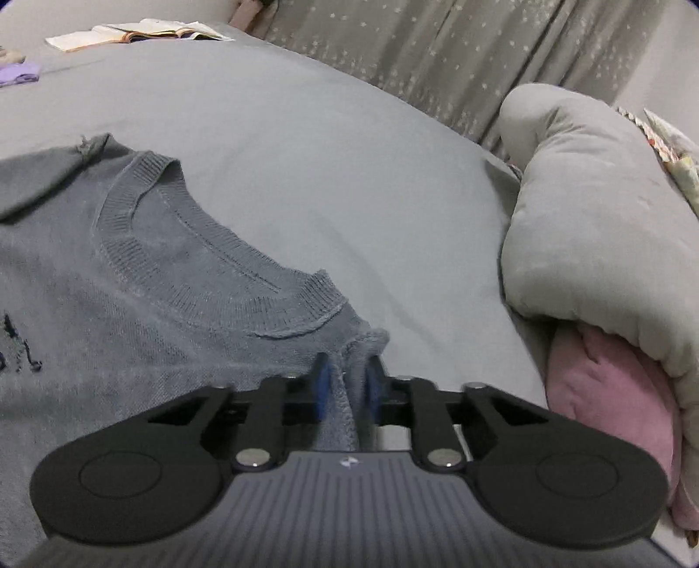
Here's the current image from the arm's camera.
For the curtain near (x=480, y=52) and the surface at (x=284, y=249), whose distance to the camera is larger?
curtain near (x=480, y=52)
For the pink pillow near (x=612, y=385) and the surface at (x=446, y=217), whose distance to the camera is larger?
surface at (x=446, y=217)
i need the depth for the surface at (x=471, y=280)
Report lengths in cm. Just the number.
29.8
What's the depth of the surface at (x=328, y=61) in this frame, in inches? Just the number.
70.4
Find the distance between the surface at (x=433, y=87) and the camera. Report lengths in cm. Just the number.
169.2
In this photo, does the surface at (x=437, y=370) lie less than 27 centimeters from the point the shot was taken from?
Yes
